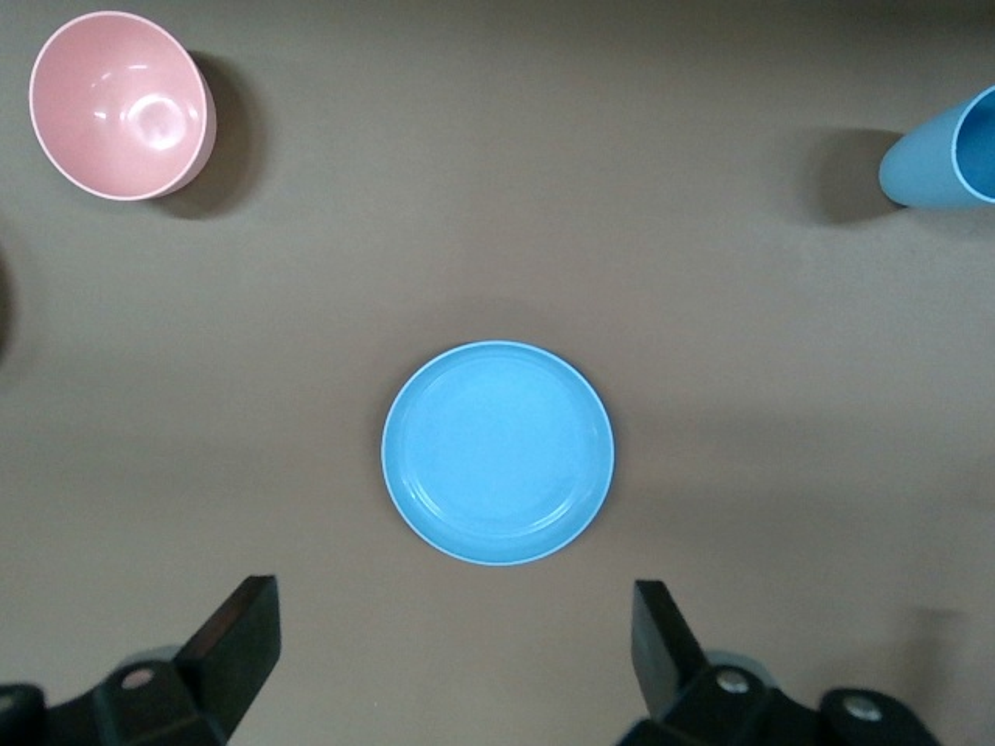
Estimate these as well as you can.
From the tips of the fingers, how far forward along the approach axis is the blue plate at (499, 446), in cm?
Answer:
36.3 cm
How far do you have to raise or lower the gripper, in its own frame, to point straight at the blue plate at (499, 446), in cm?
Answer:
4.5 cm down
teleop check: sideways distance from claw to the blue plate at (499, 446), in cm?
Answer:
1.3 cm right
